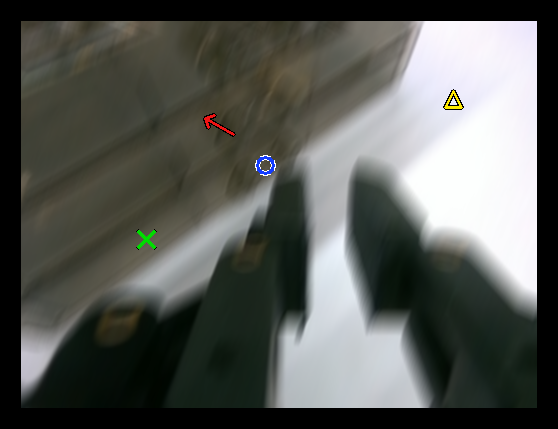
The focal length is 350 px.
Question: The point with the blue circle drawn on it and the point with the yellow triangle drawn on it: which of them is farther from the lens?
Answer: the point with the yellow triangle drawn on it

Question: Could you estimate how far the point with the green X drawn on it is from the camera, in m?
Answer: around 0.15 m

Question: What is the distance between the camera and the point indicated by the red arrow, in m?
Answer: around 0.13 m

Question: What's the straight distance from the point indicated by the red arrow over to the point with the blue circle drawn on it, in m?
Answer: around 0.05 m

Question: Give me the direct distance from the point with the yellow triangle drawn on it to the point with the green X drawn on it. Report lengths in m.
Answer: around 0.20 m

